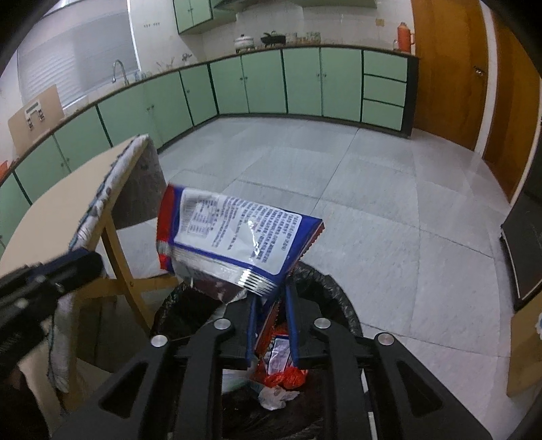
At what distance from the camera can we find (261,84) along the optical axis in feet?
5.635

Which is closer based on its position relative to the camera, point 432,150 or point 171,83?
point 432,150

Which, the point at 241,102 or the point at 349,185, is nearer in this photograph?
the point at 349,185

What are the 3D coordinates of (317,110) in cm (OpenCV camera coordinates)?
(43.1, -112.3, 168.0)

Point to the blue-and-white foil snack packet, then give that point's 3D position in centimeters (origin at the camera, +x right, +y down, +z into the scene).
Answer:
(234, 244), at (-2.2, 0.8, 12.1)

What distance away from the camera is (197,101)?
187.7 centimetres

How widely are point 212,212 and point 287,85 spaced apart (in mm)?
2022

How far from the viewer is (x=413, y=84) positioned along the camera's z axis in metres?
1.039

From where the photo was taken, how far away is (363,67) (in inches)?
45.99

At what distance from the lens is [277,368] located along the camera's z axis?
382 mm

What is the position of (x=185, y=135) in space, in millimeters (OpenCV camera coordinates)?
(-940, -1034, 1956)

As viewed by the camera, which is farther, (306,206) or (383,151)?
(383,151)

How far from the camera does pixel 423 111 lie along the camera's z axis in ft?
4.800

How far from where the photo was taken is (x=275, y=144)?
4.730ft

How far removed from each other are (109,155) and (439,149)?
2.159 m

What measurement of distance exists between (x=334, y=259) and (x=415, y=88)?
1.580 metres

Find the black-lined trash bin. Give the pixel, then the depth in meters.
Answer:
[335,298], 0.304 meters

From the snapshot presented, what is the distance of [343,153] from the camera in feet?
4.130

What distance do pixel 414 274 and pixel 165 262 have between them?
77.2cm
